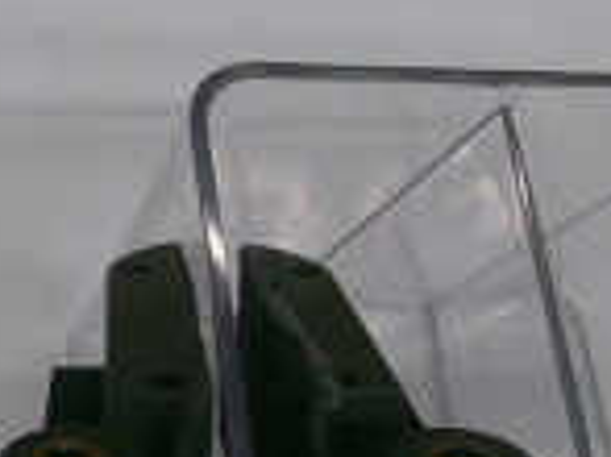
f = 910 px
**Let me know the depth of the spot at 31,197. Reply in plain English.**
The spot at 31,197 sits about 19.6 cm away.

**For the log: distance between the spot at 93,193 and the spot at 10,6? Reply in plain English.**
I'd say 5.1 cm.

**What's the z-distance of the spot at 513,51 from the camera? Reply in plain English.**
It's 26.2 cm away.

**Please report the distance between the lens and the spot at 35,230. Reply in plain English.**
Depth: 19.4 cm.

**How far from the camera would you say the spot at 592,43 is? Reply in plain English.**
27.2 cm.

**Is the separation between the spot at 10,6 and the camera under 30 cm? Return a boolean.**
true

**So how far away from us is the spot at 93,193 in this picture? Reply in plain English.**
Roughly 20.2 cm.

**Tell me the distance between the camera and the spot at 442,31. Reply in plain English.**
The camera is 25.5 cm from the spot at 442,31.

